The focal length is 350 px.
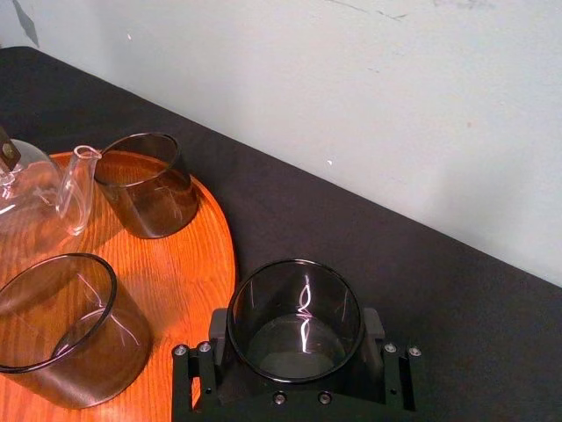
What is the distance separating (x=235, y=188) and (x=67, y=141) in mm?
241

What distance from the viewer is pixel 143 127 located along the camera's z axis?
16.86 inches

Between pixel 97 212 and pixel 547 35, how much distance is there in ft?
1.086

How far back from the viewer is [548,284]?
0.236 meters

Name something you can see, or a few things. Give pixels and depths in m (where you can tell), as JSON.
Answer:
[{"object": "round wooden tray", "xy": [189, 265], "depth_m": 0.262}, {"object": "dark smoked glass", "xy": [296, 319]}]

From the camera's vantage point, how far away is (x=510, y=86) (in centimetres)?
19.5

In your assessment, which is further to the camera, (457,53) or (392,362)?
(457,53)

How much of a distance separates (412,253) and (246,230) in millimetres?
133

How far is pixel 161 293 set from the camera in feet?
0.808

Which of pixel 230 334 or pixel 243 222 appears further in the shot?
pixel 243 222

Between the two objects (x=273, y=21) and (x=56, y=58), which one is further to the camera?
(x=56, y=58)

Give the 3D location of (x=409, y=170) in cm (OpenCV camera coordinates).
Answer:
(10.0, -3.6, 27.3)

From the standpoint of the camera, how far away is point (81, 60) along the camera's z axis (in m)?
0.561

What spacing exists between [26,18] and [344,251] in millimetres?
717

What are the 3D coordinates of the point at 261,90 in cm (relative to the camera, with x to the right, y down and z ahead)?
(-2.1, -12.0, 33.0)

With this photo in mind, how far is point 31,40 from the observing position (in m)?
0.661

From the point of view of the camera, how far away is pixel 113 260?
27.1 cm

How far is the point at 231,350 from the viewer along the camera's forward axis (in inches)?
6.34
